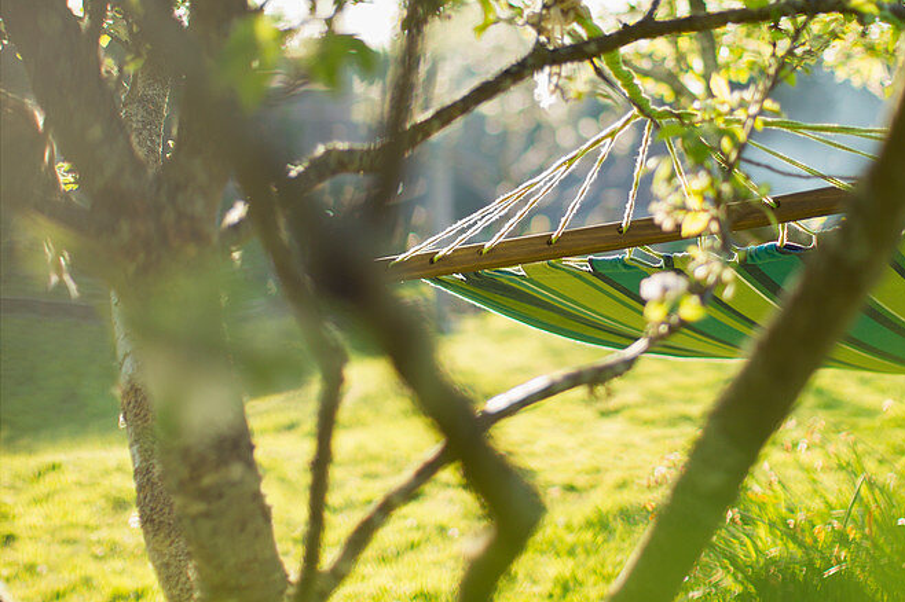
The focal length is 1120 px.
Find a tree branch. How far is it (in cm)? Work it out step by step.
Pixel: (576, 52)
Edges: (286, 180), (904, 3)
Span in the image = sqrt((904 - 286)^2 + (180 - 3)^2) = 643 px
Actual span ≈ 110.0 cm
Depth = focal length * actual span / span in the image = 1120 * 110.0 / 643 = 191.6 cm
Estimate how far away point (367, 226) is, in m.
1.436
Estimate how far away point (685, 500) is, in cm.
165.1
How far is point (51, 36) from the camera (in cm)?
183.5
